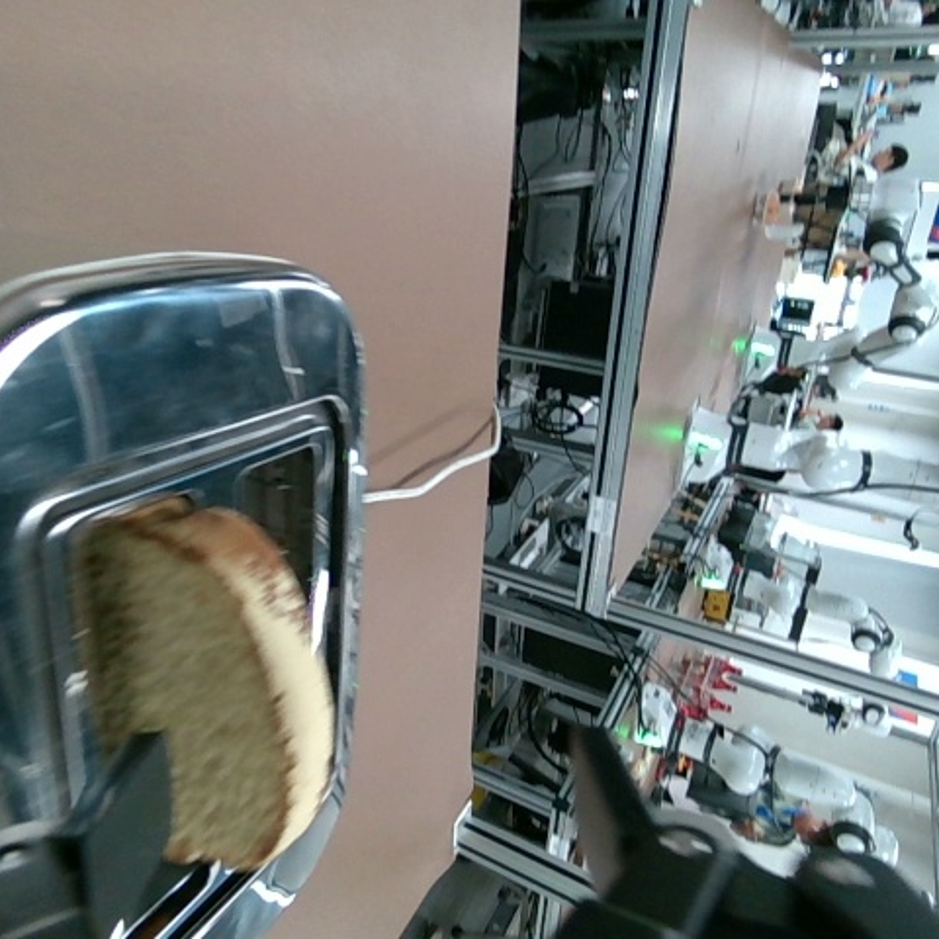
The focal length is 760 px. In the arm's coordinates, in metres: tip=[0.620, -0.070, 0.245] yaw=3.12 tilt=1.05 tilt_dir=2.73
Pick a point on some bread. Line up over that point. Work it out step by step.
Bread: at (194, 634)
Spot straight below the gripper: (269, 699)
Offset right in the picture ≈ -0.002 m
Offset up in the picture ≈ 0.013 m
Picture right, in the arm's axes = (cos(yaw), sin(yaw)) = (cos(3.12), sin(3.12)) = (-1.000, 0.022)
Picture up, in the arm's axes = (-sin(yaw), cos(yaw)) = (-0.022, -1.000)
Move = offset right × picture right + offset up × picture up = -0.002 × (-1.000, 0.022) + 0.013 × (-0.022, -1.000) = (0.002, -0.013) m
New position = tip + move = (0.620, -0.070) + (0.002, -0.013) = (0.622, -0.083) m
Length of the move = √(0.002² + (-0.013)²) = 0.013 m
Lined up to begin with (within 0.02 m)? 0.013 < 0.02, so yes
